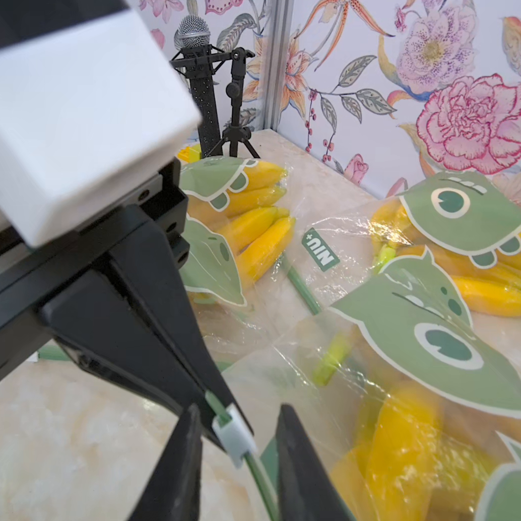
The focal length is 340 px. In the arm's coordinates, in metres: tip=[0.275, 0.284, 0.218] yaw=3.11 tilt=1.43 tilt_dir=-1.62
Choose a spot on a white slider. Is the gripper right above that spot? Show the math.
White slider: at (231, 436)
Going straight down, the gripper lands at: (241, 456)
Gap right in the picture: about -0.003 m
Gap up in the picture: about 0.004 m
Picture right, in the arm's axes = (cos(yaw), sin(yaw)) = (cos(3.11), sin(3.11)) = (-1.000, 0.032)
Picture up, in the arm's axes = (-sin(yaw), cos(yaw)) = (-0.032, -1.000)
Move = gap right * picture right + gap up * picture up = -0.003 * (-1.000, 0.032) + 0.004 * (-0.032, -1.000) = (0.003, -0.004) m
New position = tip + move = (0.275, 0.284) + (0.003, -0.004) = (0.278, 0.280) m
Length of the move = sqrt(0.003^2 + (-0.004)^2) = 0.005 m
Lined up (within 0.02 m)? 0.005 < 0.02, so yes
